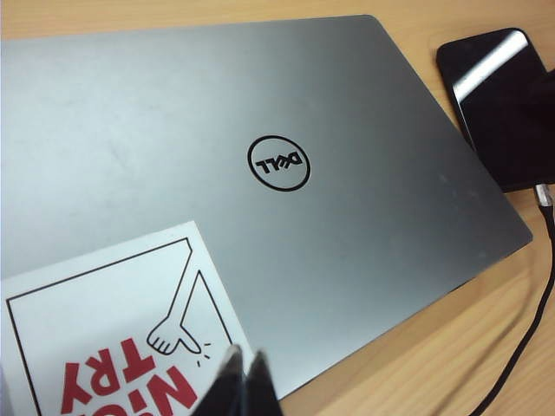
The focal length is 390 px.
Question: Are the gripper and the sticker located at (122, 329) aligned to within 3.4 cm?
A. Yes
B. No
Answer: B

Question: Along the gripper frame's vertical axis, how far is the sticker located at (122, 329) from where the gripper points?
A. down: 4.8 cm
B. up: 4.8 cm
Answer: A

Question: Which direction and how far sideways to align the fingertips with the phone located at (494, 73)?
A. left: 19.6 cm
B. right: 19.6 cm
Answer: B

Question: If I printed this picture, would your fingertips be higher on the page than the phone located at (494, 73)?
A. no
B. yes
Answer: A

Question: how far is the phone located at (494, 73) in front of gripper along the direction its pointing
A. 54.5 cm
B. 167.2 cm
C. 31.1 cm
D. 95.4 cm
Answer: C

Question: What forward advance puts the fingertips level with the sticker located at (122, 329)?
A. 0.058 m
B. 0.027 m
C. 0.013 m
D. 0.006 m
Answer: A

